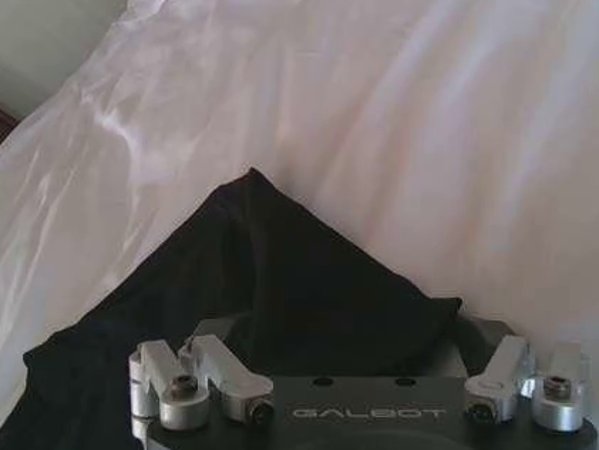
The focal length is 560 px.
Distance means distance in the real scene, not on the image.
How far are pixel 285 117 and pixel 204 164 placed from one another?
8.3 centimetres

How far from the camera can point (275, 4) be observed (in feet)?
1.751

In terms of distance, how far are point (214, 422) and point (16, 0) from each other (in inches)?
135.43

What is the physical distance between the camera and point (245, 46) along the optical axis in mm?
509

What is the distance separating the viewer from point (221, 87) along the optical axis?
0.496 meters

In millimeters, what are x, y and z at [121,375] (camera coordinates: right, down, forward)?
(-104, 88, 337)

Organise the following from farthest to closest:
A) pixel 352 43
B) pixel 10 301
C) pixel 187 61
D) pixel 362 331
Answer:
pixel 187 61 > pixel 10 301 > pixel 352 43 > pixel 362 331

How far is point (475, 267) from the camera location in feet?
0.672

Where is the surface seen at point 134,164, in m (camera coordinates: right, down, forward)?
(-0.163, -0.061, 0.558)

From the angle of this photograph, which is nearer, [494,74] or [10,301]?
[494,74]

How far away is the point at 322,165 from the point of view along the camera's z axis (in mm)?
311

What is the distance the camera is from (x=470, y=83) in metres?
0.257

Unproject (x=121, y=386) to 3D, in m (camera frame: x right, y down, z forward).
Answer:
(-0.102, 0.093, 0.330)

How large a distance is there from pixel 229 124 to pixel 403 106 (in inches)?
6.66

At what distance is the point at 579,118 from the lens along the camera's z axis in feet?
0.669

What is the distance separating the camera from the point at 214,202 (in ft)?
1.181

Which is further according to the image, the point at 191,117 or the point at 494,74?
the point at 191,117

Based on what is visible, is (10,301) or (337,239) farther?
(10,301)

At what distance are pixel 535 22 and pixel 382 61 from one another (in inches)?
3.66

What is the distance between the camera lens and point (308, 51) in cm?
38.7

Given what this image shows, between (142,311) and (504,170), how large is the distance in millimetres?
241

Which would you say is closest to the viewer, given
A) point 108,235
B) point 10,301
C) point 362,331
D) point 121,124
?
point 362,331

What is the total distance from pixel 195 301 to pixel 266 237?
0.071 metres
